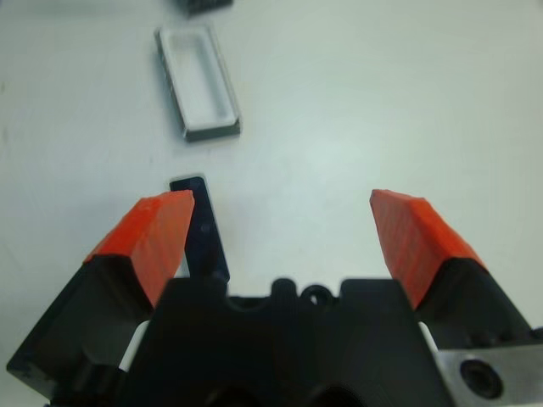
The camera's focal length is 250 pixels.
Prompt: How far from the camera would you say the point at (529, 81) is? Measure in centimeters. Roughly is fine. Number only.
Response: 30

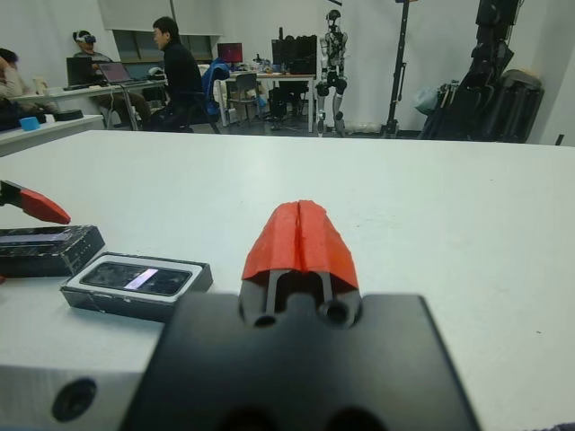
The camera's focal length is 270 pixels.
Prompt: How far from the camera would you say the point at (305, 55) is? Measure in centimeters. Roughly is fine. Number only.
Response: 308

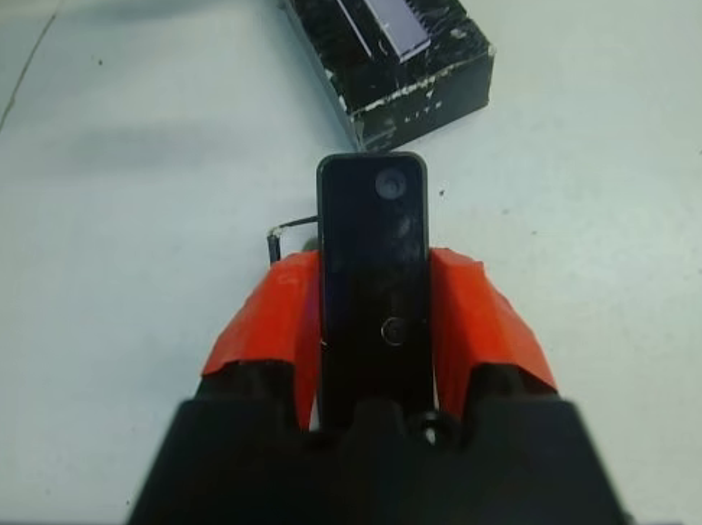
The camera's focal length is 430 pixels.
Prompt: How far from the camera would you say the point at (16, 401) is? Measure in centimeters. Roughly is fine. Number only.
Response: 16

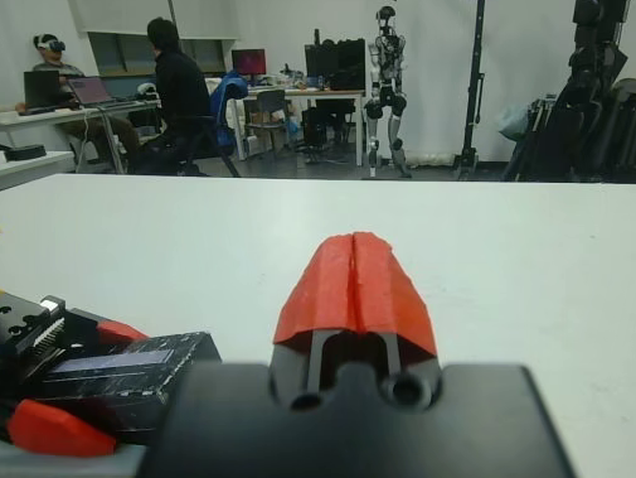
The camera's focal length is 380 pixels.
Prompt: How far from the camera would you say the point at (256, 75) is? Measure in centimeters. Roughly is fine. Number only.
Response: 382

